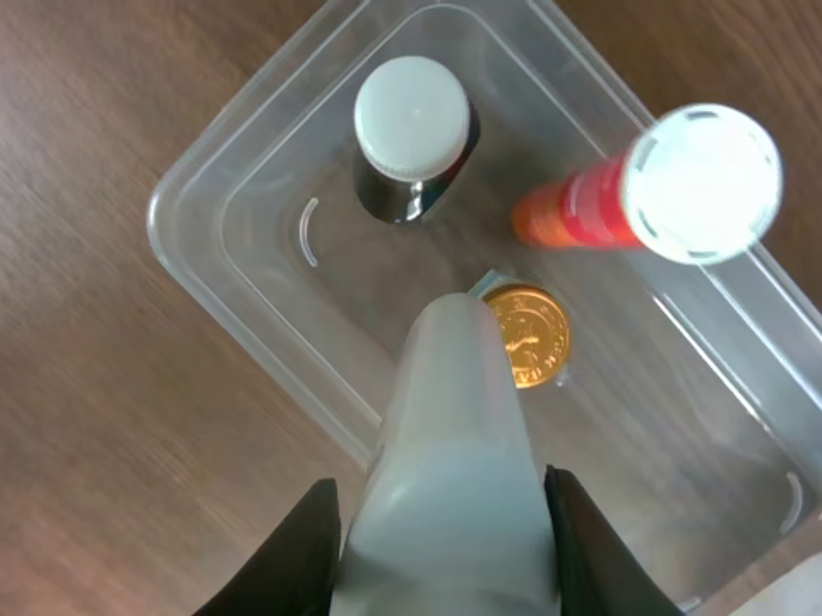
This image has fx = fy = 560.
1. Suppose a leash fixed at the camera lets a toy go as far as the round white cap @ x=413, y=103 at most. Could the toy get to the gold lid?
No
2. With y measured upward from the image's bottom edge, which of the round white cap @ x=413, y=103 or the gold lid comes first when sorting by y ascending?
The gold lid
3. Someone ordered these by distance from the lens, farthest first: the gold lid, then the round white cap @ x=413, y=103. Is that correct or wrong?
Correct
